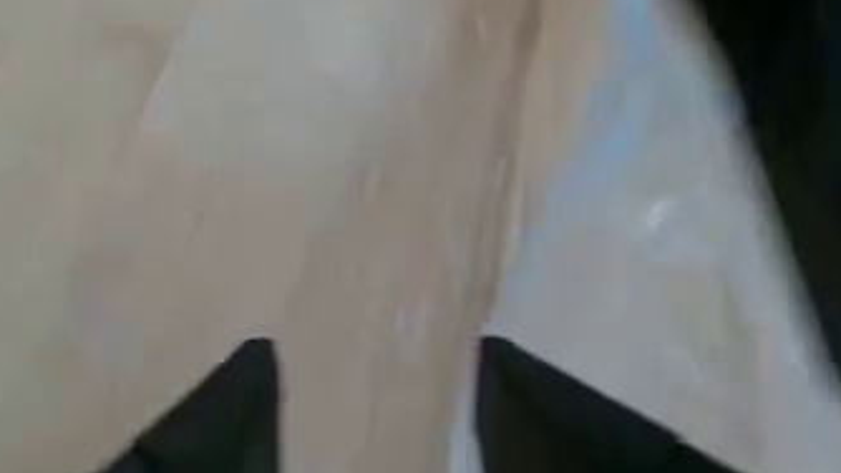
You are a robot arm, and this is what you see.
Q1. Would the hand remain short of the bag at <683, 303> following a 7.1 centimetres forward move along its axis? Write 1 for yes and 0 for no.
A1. 1

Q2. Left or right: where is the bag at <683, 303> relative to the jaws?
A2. Right

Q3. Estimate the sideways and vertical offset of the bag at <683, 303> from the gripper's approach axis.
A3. Right: 12.5 centimetres; down: 6.6 centimetres

